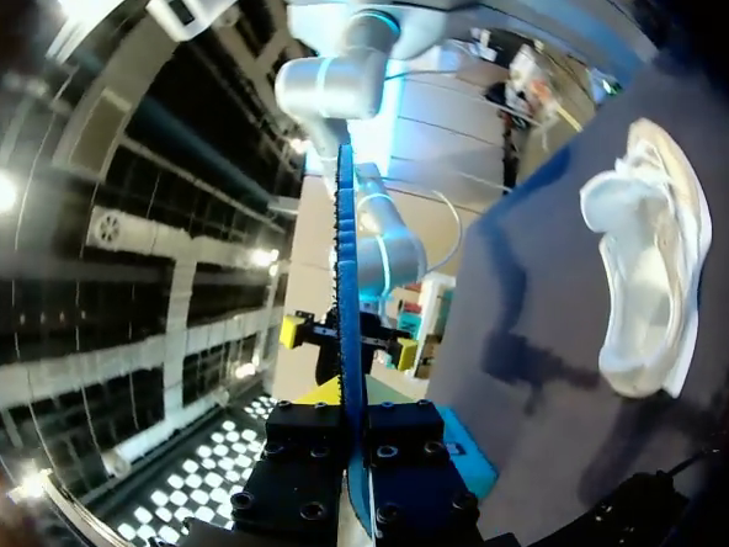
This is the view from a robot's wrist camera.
Query: Would the insole near (x=346, y=285) be more than 0.2 metres from the camera in this shot?
Result: no
Query: What distance separates the point at (x=484, y=255) from the camera (m)? Answer in a sentence.
Result: Seen from the camera, the point at (x=484, y=255) lies at a depth of 0.77 metres.
Query: Range to the point at (x=248, y=439) (m)? Answer in a sentence.
Result: The distance between the lens and the point at (x=248, y=439) is 5.75 metres.
Query: Tell me how far into the scene the point at (x=261, y=404) sits, measured from the camera. [m] Answer in a sentence.
Result: The scene depth at the point at (x=261, y=404) is 6.84 metres.
Query: distance camera the point at (x=203, y=467)
[m] Answer in a sentence.
Result: The picture puts the point at (x=203, y=467) at a depth of 4.40 metres.
Query: Please compute the straight-line distance between the point at (x=248, y=439) and the point at (x=261, y=404). [m] Answer in a sentence.
Result: From the point at (x=248, y=439) to the point at (x=261, y=404) it is 1.28 metres.
Query: Which has the lower depth value, the point at (x=234, y=243) or the point at (x=163, y=240)? Answer in a sentence.
Result: Between the point at (x=163, y=240) and the point at (x=234, y=243), the nearer to the camera turns out to be the point at (x=163, y=240).
Query: Straight-line distance, the insole near (x=346, y=285) to the point at (x=484, y=255) (m)? Answer in a sentence.
Result: distance from the insole near (x=346, y=285) to the point at (x=484, y=255) is roughly 0.79 metres
